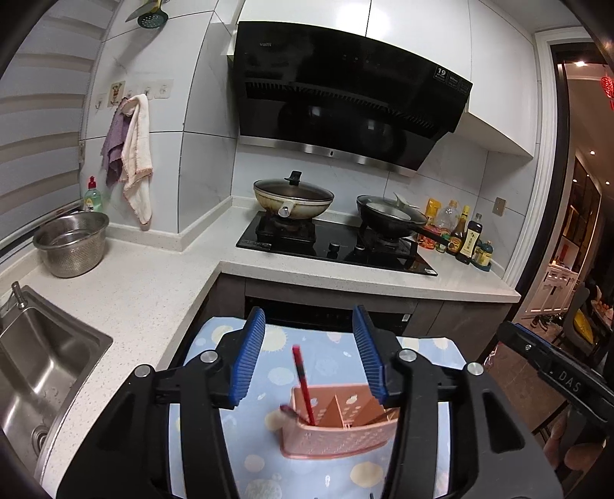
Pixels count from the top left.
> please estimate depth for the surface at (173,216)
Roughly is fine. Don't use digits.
sixty-one centimetres
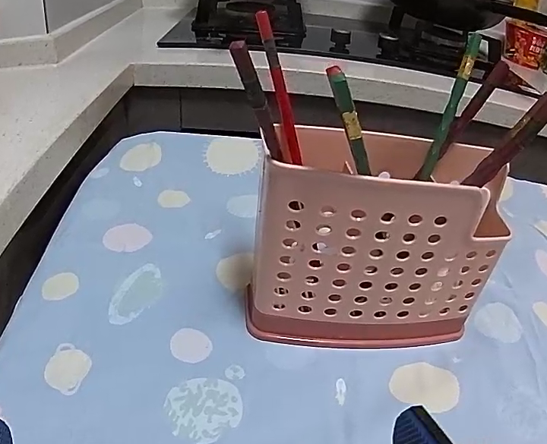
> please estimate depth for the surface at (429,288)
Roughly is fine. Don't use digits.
thirty-two centimetres
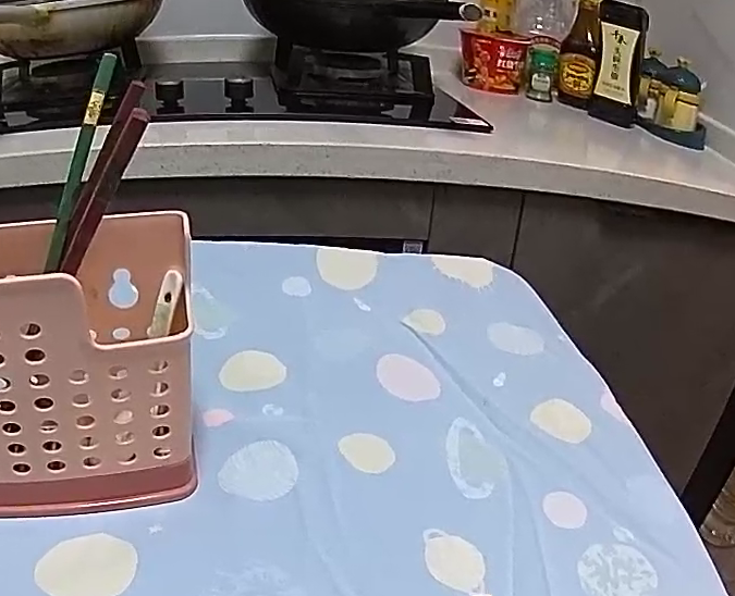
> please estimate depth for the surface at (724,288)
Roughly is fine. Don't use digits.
ninety-six centimetres
